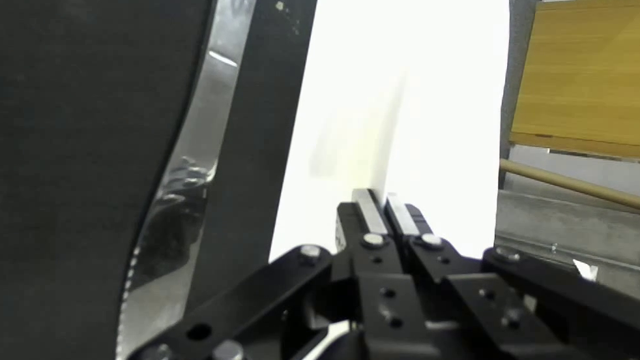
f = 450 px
* **distance camera to the knife at 188,175 (centimeters):** 12.2
* **the spot at pixel 71,88 camera range (centimeters):** 9.2
* **depth of the spot at pixel 66,60 (centimeters):** 9.0
* **less depth (the spot at pixel 109,333 vs the spot at pixel 264,233):** spot at pixel 109,333
* **distance from camera to the spot at pixel 24,277 (centimeters):** 9.2
* **range to the spot at pixel 508,169 (centimeters):** 332.2
* **camera depth of the spot at pixel 507,186 (centimeters):** 343.6
